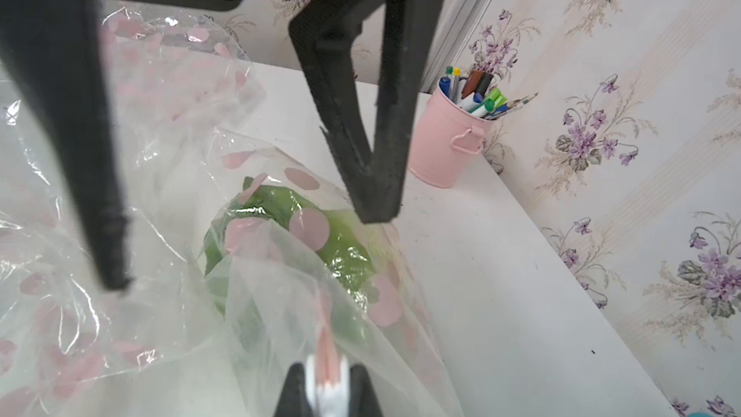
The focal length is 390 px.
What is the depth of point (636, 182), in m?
0.50
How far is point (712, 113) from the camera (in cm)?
44.2
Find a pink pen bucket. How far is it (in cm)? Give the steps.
Pixel: (448, 134)
Edges: (427, 183), (462, 109)
Size in the image = √((462 - 427)² + (183 - 109)²) = 82 px
True size ≈ 11.3 cm
Distance from the camera = focal length × true size / size in the image = 390 × 11.3 / 82 = 53.7 cm
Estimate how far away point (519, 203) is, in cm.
64.1
